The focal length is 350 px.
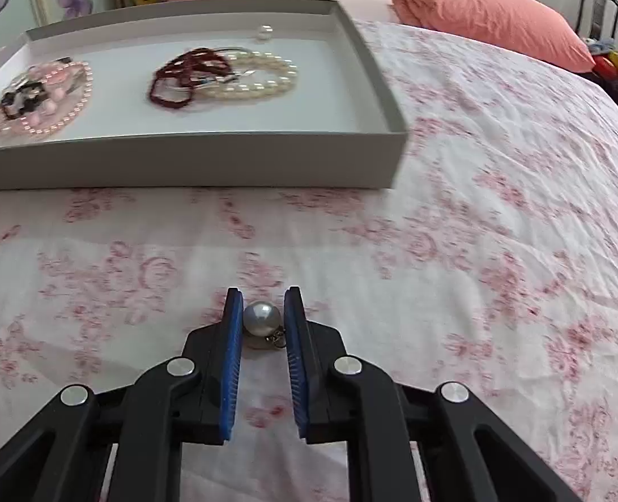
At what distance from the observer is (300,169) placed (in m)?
0.152

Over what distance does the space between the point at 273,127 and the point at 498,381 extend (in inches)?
6.74

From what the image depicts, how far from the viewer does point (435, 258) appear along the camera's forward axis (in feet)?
0.495

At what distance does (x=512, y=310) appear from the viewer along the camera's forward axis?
0.455ft

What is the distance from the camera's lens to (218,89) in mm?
195

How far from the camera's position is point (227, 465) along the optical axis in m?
0.098

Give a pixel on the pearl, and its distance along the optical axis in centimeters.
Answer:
[261,317], 11.8 centimeters

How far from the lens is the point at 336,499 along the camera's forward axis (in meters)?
0.095

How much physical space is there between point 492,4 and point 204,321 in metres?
1.223

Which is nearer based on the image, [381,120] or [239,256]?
[239,256]

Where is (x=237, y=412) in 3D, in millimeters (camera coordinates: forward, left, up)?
(108, 22, -55)

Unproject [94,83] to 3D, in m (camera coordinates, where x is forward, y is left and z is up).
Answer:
(0.208, 0.162, 0.126)

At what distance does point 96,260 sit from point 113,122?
0.104 meters

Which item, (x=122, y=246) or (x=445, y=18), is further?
(x=445, y=18)

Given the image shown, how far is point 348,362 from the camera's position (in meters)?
0.078

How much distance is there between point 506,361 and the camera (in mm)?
125

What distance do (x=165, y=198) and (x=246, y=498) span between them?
0.437 feet

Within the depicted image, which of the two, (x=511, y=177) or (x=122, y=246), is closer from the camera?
(x=122, y=246)
